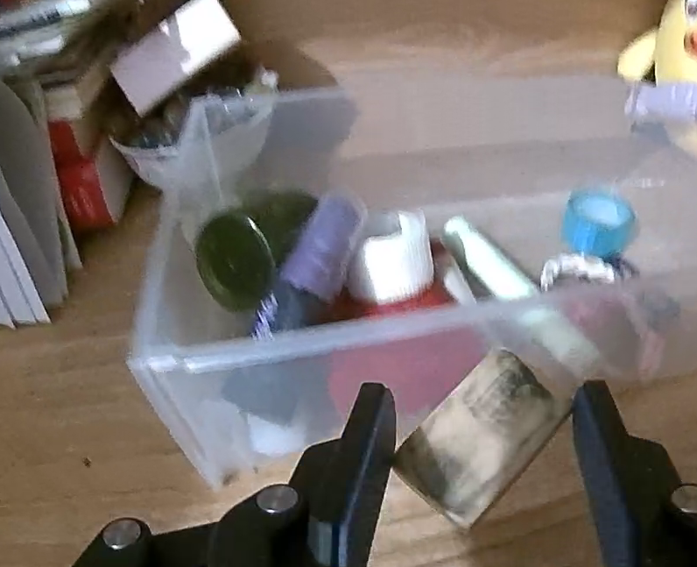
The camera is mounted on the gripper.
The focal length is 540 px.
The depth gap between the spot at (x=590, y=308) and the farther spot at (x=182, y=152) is 2.5 in.
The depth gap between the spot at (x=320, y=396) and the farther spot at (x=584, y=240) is 3.8 in.
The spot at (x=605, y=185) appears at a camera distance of 12.4 in.
